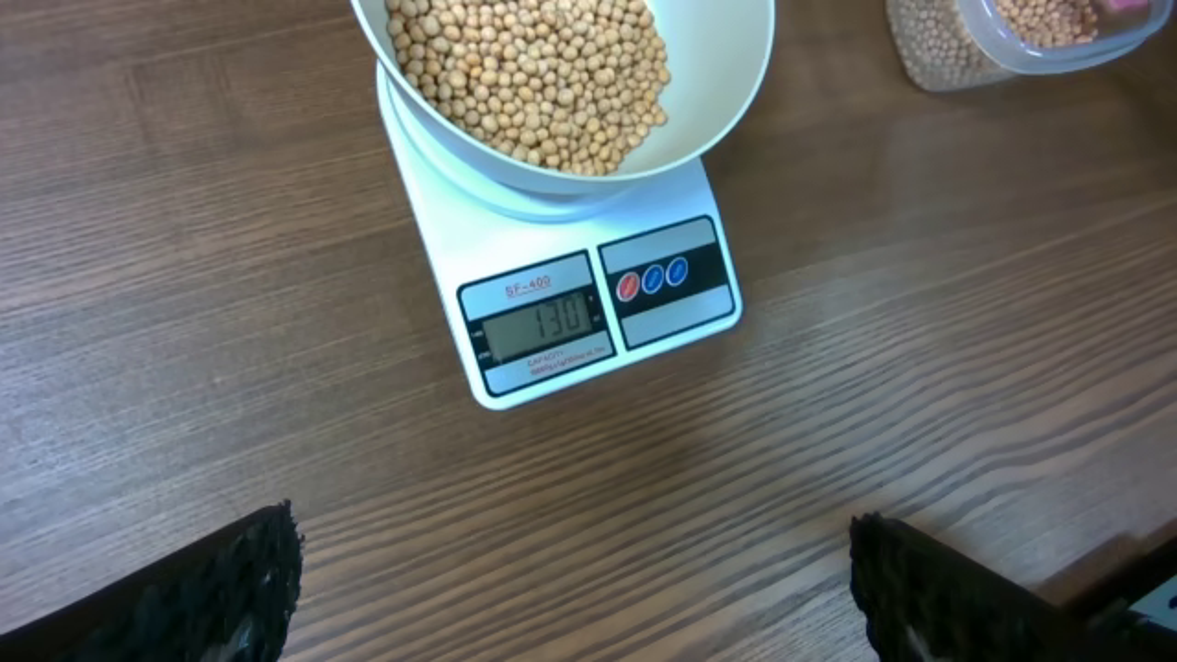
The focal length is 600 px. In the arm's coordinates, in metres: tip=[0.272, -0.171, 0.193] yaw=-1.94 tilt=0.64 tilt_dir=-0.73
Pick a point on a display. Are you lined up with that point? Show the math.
Display: pixel (537, 326)
Going straight down, the gripper lands at: (480, 455)
Gap right in the image ≈ 0.024 m
Gap up in the image ≈ 0.063 m
Image right, in the arm's axes = (cos(yaw), sin(yaw)) = (cos(-1.94), sin(-1.94)) = (-0.361, -0.933)
Image up, in the arm's axes = (-sin(yaw), cos(yaw)) = (0.933, -0.361)
Move = gap right × image right + gap up × image up = 0.024 × (-0.361, -0.933) + 0.063 × (0.933, -0.361) = (0.050, -0.045) m
New position = tip + move = (0.272, -0.171) + (0.050, -0.045) = (0.322, -0.216) m
Length of the move = √(0.050² + (-0.045)²) = 0.067 m
Lined up (within 0.02 m)? 0.067 ≥ 0.02, so no
